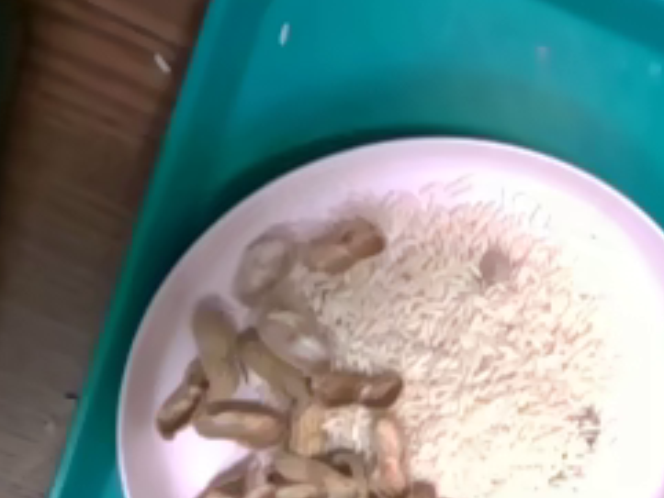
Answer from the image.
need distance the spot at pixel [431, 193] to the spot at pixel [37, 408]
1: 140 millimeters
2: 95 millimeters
1
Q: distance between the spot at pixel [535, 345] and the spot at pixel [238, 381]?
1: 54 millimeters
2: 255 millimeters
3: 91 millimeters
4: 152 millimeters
3
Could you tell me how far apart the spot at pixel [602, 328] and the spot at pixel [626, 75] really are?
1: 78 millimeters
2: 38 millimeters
1
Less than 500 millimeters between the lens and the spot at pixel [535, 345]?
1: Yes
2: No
1
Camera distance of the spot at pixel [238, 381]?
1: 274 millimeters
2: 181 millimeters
1
